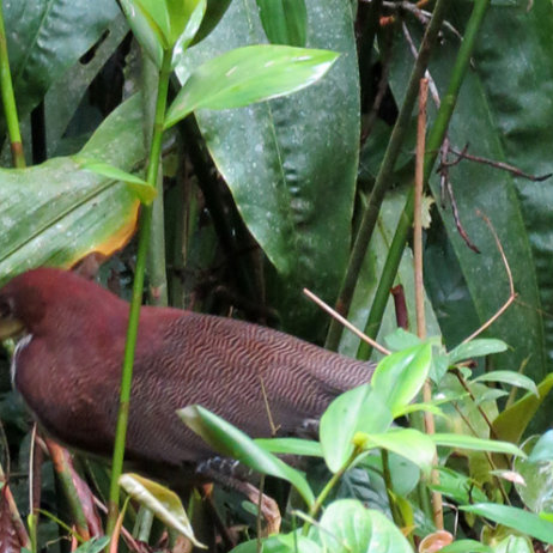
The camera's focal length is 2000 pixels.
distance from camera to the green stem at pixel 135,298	1.79 m
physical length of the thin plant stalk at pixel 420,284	0.51 m
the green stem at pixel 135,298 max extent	0.45 m
